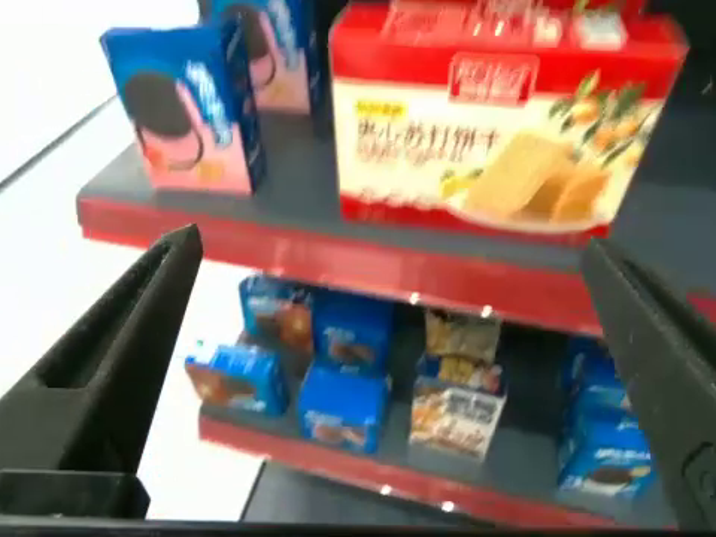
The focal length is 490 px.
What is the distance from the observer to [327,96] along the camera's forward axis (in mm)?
564

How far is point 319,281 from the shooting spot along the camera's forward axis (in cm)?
41.8

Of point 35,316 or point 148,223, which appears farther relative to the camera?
point 35,316

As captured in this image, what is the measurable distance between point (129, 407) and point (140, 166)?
445 millimetres

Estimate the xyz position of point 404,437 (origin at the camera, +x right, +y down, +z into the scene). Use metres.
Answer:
(0.070, 0.254, 0.727)

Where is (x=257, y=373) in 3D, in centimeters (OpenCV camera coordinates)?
(-14.6, 15.3, 70.3)

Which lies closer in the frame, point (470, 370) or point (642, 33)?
point (642, 33)

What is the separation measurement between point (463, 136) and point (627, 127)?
0.099 m

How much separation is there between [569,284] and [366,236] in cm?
15.7

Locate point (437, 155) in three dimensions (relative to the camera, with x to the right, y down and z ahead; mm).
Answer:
(55, -78, 341)

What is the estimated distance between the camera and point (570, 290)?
0.360 meters

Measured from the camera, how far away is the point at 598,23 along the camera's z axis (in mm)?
295

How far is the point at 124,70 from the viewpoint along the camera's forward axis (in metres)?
0.366

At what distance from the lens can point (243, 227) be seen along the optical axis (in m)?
0.417

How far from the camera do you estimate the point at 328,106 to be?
546 millimetres

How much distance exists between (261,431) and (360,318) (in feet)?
0.768

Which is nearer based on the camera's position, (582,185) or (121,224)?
(582,185)

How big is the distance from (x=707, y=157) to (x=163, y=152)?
50.1cm

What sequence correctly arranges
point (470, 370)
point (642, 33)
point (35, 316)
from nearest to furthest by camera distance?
point (642, 33) → point (470, 370) → point (35, 316)

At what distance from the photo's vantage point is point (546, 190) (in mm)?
342

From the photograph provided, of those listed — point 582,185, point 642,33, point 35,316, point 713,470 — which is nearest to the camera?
point 713,470

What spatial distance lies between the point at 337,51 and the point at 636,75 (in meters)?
0.176

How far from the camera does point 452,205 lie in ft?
1.208
